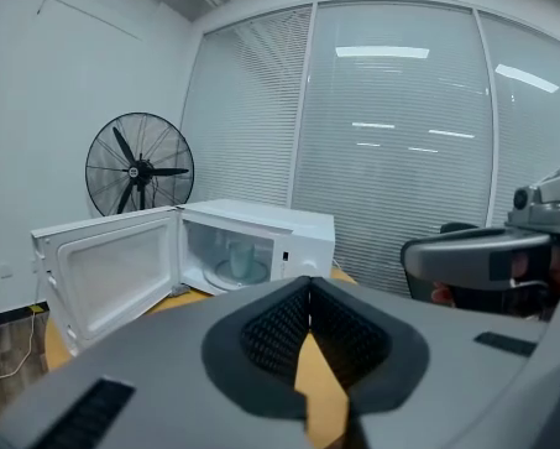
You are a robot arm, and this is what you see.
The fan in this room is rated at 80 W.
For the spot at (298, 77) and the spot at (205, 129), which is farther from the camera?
The spot at (205, 129).

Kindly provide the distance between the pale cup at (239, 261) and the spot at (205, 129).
44.6in.

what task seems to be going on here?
Using a microwave with a cup

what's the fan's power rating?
80 W

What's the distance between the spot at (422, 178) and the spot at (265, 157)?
34.8in.

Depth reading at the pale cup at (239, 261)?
22.0in.

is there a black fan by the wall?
Yes, there's a black fan by the wall on the left.

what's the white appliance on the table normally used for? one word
Heating

